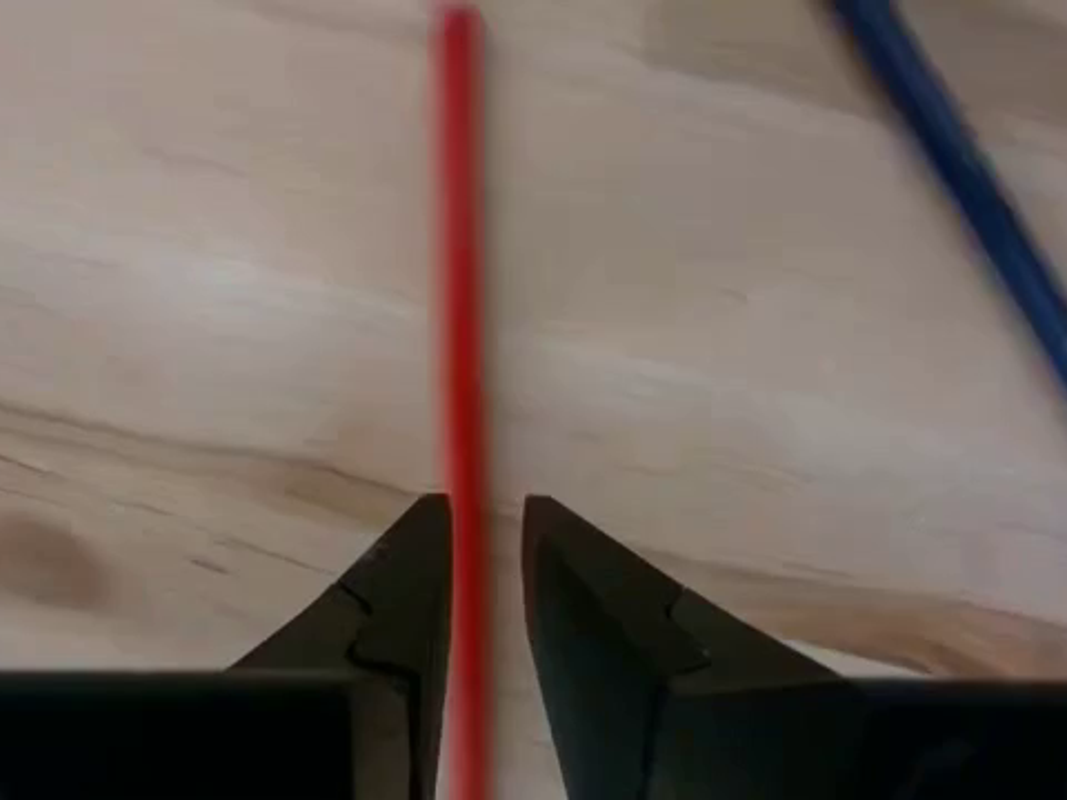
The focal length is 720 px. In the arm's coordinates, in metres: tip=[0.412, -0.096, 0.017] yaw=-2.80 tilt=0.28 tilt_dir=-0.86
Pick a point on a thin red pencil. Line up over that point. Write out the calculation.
Thin red pencil: at (467, 763)
Going straight down, the gripper lands at: (500, 496)
Offset right in the image: about -0.006 m
Offset up in the image: about -0.053 m
Image right, in the arm's axes = (cos(yaw), sin(yaw)) = (cos(-2.80), sin(-2.80)) = (-0.942, -0.335)
Image up, in the arm's axes = (-sin(yaw), cos(yaw)) = (0.335, -0.942)
Move = offset right * image right + offset up * image up = -0.006 * (-0.942, -0.335) + (-0.053) * (0.335, -0.942) = (-0.012, 0.052) m
Target = tip + move = (0.412, -0.096) + (-0.012, 0.052) = (0.400, -0.044) m
Distance to move = sqrt((-0.012)^2 + 0.052^2) = 0.053 m
Lined up before the move (within 0.02 m)? 0.053 >= 0.02, so no
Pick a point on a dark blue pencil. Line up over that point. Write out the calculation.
Dark blue pencil: at (894, 56)
Going straight down, the gripper lands at: (500, 496)
Offset right in the image: about 0.065 m
Offset up in the image: about 0.077 m
Image right, in the arm's axes = (cos(yaw), sin(yaw)) = (cos(-2.80), sin(-2.80)) = (-0.942, -0.335)
Image up, in the arm's axes = (-sin(yaw), cos(yaw)) = (0.335, -0.942)
Move = offset right * image right + offset up * image up = 0.065 * (-0.942, -0.335) + 0.077 * (0.335, -0.942) = (-0.035, -0.094) m
Target = tip + move = (0.412, -0.096) + (-0.035, -0.094) = (0.377, -0.190) m
Distance to move = sqrt((-0.035)^2 + (-0.094)^2) = 0.100 m
Lined up before the move (within 0.02 m)? 0.100 >= 0.02, so no
